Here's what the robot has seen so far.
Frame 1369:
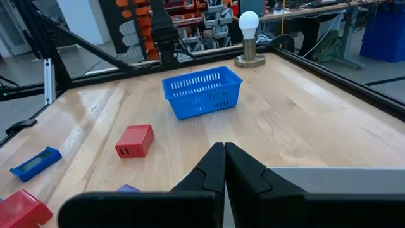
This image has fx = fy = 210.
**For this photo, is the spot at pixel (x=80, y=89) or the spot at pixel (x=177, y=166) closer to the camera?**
the spot at pixel (x=177, y=166)

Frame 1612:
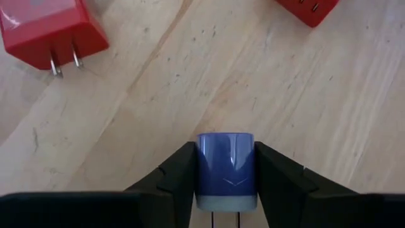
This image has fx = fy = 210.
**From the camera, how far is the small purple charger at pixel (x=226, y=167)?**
approximately 3.4 inches

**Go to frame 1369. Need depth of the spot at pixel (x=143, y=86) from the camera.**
approximately 24.1 inches

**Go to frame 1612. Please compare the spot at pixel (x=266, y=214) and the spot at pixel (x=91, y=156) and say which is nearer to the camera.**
the spot at pixel (x=266, y=214)

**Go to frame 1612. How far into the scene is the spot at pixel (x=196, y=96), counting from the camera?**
approximately 5.0 inches

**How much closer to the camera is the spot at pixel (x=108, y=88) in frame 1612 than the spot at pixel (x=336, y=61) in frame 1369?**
108.3 inches

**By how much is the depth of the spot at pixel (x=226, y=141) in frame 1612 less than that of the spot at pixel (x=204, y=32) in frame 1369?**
86.4 inches

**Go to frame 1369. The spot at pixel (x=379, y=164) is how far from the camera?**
approximately 10.2 inches

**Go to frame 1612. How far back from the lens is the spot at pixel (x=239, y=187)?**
approximately 3.3 inches

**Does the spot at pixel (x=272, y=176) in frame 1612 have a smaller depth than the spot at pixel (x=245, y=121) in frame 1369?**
yes

